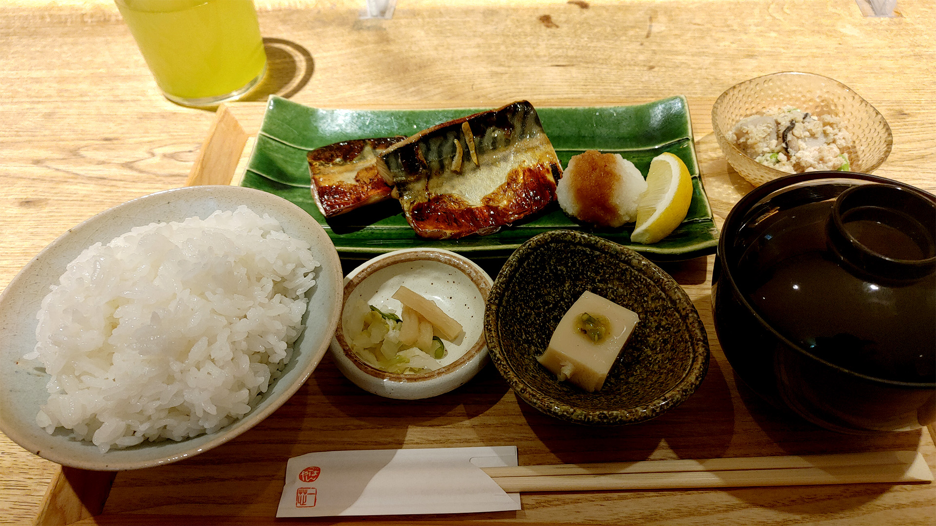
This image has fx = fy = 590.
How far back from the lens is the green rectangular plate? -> About 404 millimeters.
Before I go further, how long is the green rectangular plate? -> About 292 millimeters.
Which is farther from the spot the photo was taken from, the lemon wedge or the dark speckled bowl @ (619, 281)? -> The lemon wedge.
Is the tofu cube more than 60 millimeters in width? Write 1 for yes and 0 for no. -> 0
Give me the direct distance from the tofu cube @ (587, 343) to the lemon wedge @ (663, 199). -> About 114 millimeters.
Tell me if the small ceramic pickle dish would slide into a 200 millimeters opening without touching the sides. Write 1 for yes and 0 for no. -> 1
